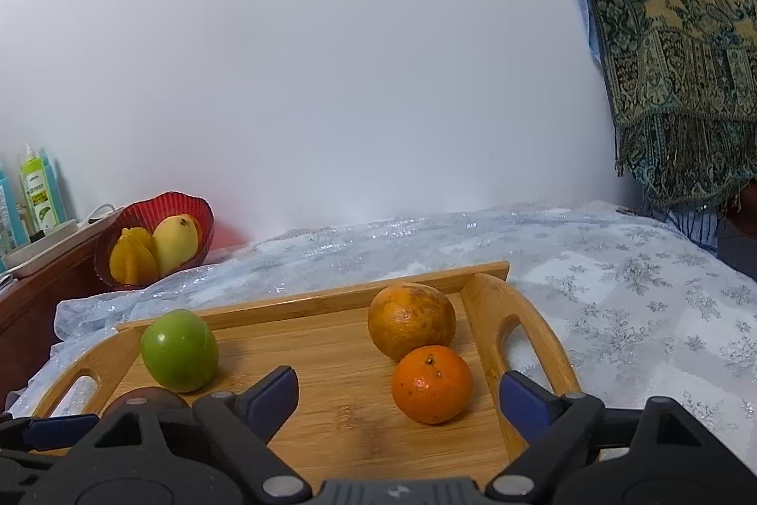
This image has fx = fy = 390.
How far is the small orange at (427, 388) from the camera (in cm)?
20.2
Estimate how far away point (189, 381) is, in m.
0.24
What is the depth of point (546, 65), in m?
0.57
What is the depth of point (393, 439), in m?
0.20
